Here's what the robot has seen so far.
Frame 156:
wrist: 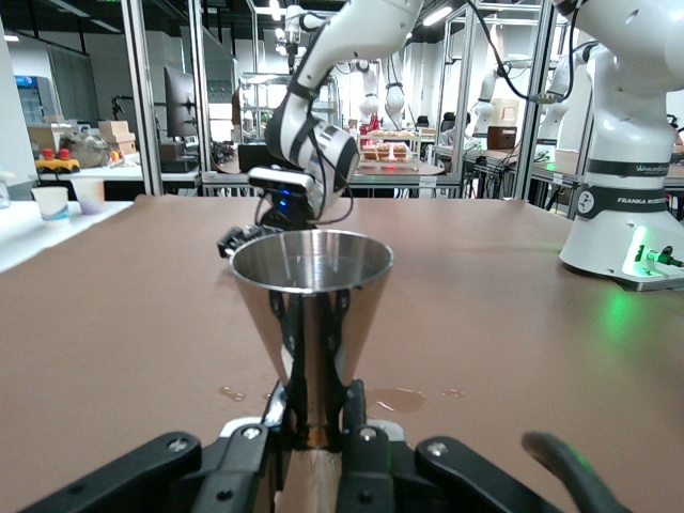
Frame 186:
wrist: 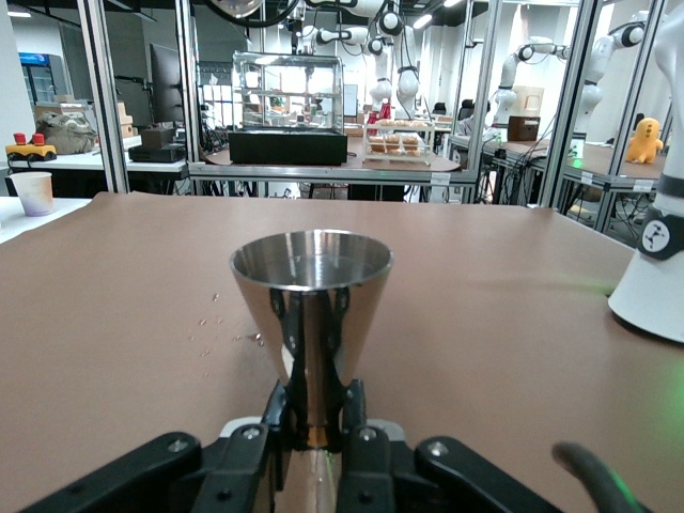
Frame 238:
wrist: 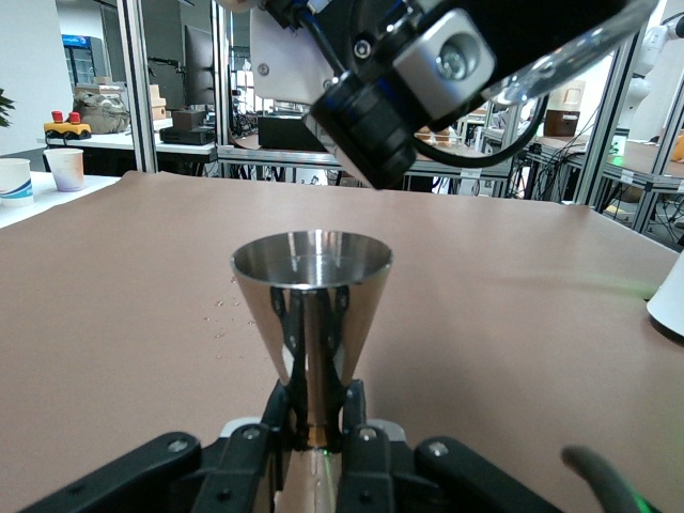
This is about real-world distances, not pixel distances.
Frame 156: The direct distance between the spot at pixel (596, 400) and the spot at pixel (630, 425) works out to 3.5 cm.
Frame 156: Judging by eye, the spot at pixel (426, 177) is 194.8 cm from the camera.
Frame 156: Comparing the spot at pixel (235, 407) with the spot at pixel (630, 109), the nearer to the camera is the spot at pixel (235, 407).
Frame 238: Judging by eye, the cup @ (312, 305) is 10.0 cm from the camera.
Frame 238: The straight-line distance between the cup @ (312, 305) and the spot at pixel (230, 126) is 174.7 cm.
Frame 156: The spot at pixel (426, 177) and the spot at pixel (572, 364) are 159.8 cm apart.
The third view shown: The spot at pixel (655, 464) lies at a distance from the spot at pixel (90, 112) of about 212.0 cm.
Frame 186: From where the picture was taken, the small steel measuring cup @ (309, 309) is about 10.0 cm away.
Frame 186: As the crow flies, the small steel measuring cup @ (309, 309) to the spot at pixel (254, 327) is 40.7 cm.
